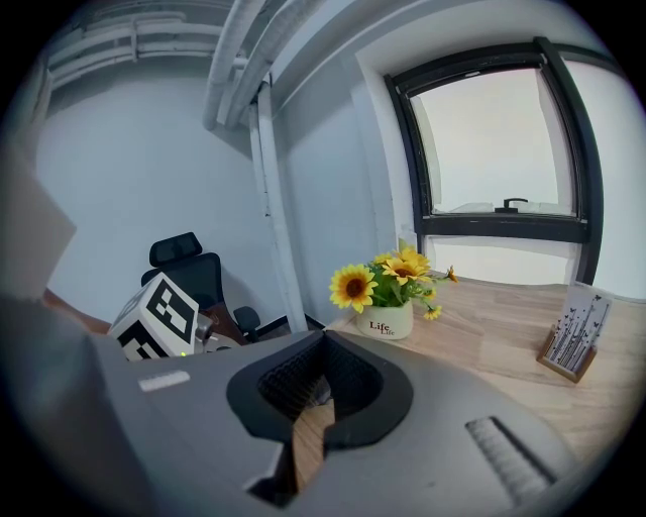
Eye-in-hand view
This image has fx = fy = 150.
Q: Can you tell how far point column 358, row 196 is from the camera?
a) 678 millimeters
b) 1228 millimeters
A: a
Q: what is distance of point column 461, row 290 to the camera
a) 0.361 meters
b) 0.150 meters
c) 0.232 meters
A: a
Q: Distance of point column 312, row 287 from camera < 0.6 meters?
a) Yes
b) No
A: b
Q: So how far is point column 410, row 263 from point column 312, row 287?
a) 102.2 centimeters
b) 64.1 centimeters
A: a
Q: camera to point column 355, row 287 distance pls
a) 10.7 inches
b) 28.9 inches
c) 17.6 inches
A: a
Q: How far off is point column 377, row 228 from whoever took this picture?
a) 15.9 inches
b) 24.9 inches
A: b
